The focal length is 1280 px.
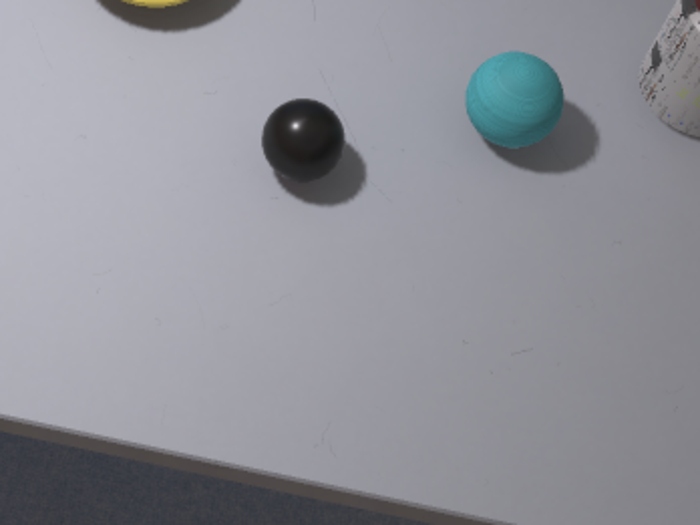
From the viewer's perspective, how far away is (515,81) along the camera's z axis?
87.1cm

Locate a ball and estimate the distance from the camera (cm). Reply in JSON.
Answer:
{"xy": [513, 99], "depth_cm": 87.0}

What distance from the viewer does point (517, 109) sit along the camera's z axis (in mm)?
872

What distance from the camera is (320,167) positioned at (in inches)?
33.60

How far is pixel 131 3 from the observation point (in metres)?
0.904

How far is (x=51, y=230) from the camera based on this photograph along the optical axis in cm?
84.2

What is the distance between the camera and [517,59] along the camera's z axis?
34.68 inches
